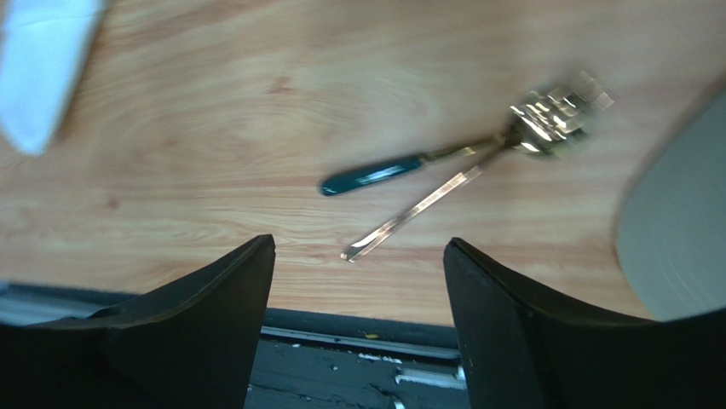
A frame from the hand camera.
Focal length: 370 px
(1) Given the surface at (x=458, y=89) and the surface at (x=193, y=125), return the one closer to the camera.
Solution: The surface at (x=458, y=89).
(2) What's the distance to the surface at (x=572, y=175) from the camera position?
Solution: 22.5 centimetres.
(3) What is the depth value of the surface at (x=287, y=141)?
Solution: 29.3 centimetres.
